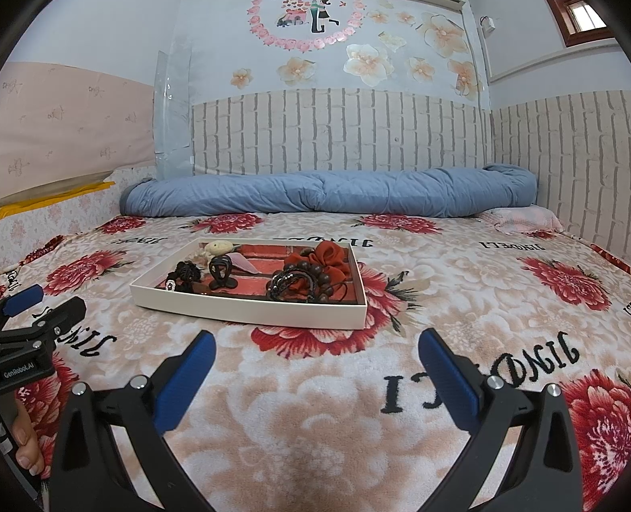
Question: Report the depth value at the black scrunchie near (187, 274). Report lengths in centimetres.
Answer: 34.5 cm

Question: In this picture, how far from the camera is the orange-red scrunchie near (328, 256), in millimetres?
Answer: 359 mm

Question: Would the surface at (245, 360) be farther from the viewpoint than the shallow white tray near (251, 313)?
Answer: No

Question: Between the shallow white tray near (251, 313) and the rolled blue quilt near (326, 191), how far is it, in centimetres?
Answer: 69.8 cm

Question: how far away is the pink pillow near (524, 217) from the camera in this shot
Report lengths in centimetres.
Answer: 70.8 cm

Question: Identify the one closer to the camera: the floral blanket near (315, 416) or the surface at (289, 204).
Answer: The floral blanket near (315, 416)

